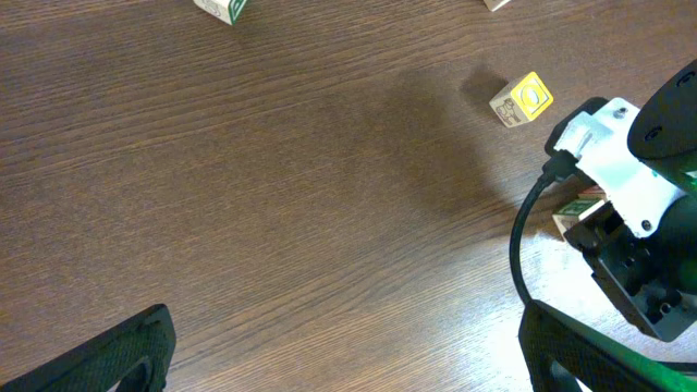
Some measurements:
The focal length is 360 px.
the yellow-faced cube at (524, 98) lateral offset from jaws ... 0.142 meters to the right.
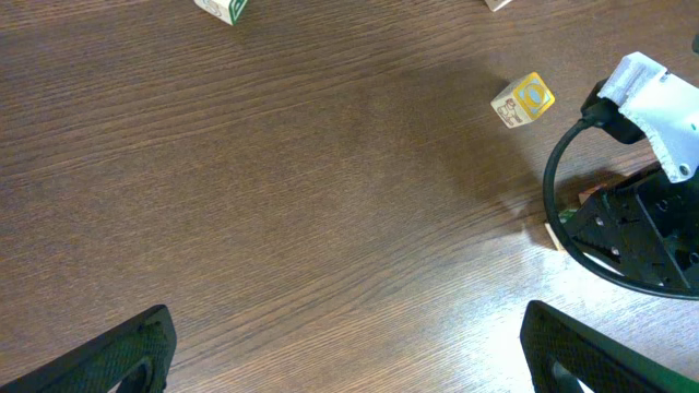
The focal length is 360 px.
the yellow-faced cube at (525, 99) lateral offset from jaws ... 0.142 meters to the right.
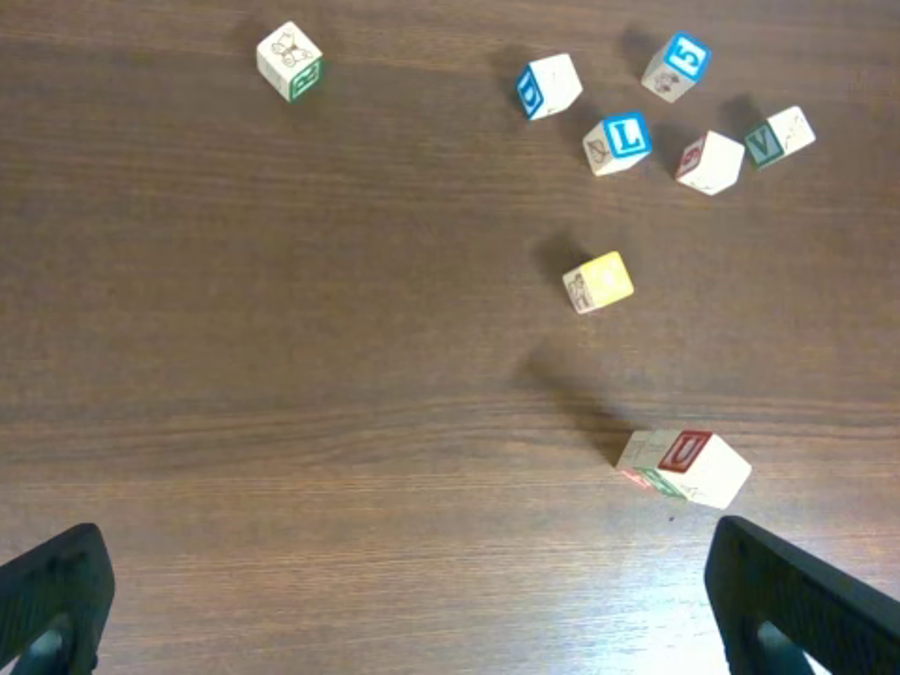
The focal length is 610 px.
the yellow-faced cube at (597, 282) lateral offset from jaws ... 0.122 meters to the right.
